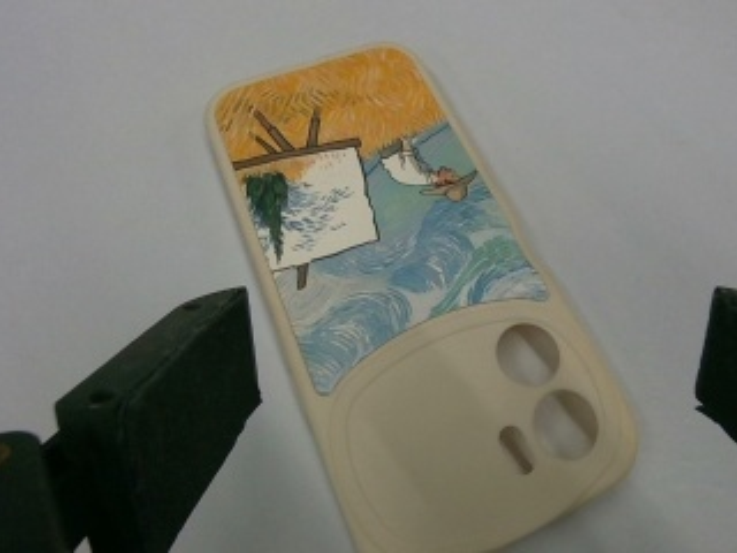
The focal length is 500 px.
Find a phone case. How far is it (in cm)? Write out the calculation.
Position in the image: (406, 312)
Edge pixels: (282, 348), (536, 255)
Size in the image = √((536 - 282)² + (348 - 255)²) = 270 px
Physical size ≈ 7.9 cm
Depth = focal length · physical size / size in the image = 500 · 7.9 / 270 = 14.6 cm
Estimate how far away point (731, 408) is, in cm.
8.5
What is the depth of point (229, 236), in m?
0.163
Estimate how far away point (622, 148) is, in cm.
18.7
